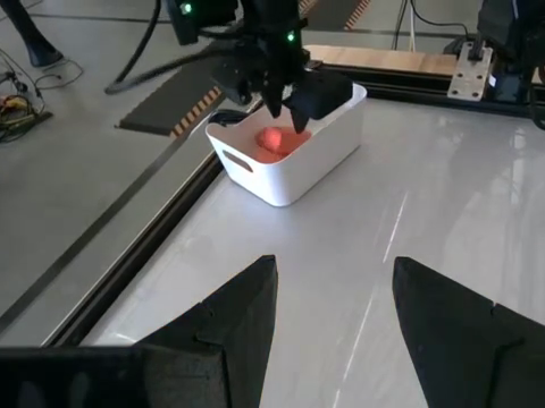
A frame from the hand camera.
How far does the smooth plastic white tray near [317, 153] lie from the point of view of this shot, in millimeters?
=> Roughly 465 millimeters from the viewpoint.
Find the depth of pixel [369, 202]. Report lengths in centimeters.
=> Around 45.9 centimeters.
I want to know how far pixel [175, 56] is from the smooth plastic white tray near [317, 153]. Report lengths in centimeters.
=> The distance is about 287.0 centimeters.
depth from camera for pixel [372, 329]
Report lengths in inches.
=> Maybe 13.7 inches.
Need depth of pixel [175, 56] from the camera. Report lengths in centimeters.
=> About 298.3 centimeters.
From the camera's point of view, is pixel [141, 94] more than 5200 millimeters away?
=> Nope.
